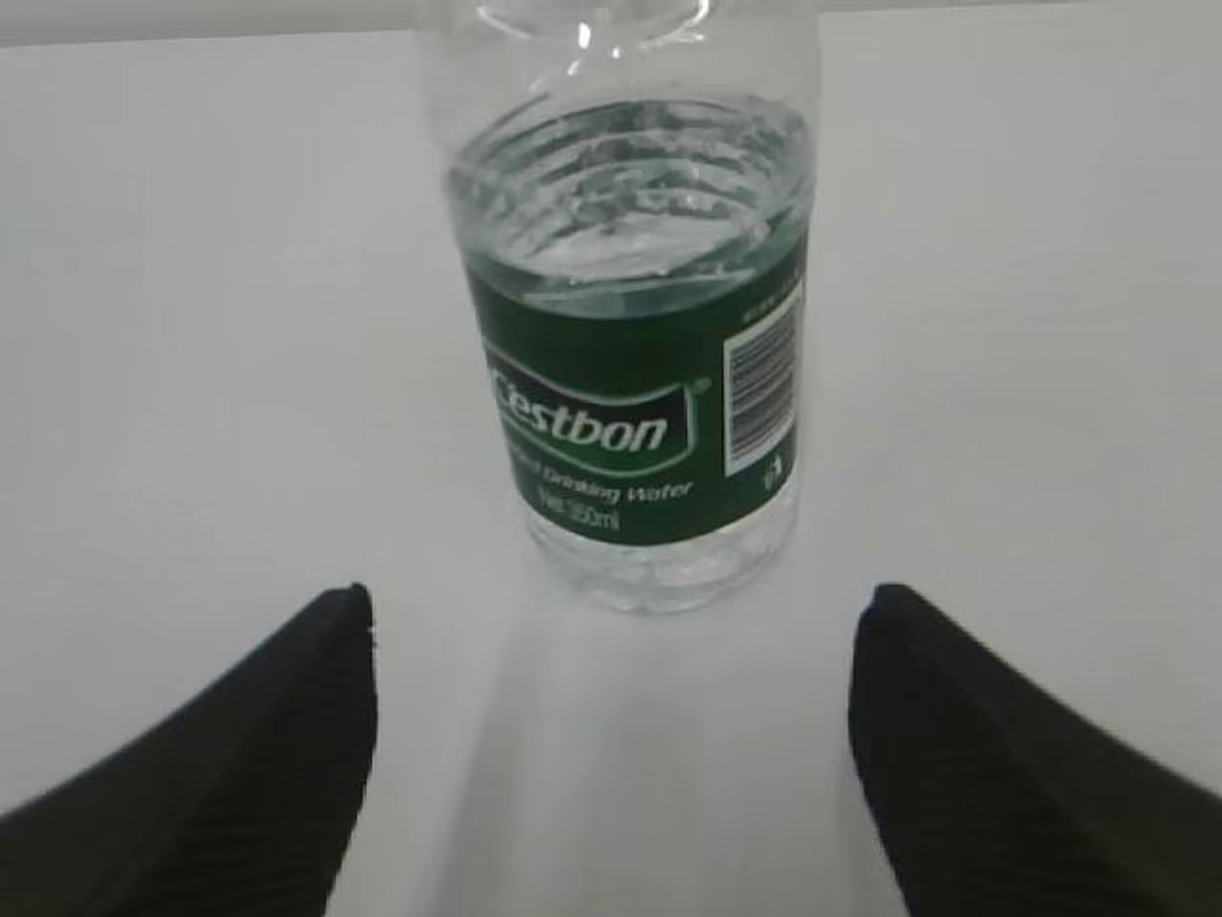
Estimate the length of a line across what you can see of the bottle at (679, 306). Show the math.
True size ≈ 5.1 cm
Edges: (474, 306), (802, 306)
Size in the image = 802 - 474 = 328 px
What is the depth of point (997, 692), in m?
0.088
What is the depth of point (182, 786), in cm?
7.4
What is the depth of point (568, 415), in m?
0.147
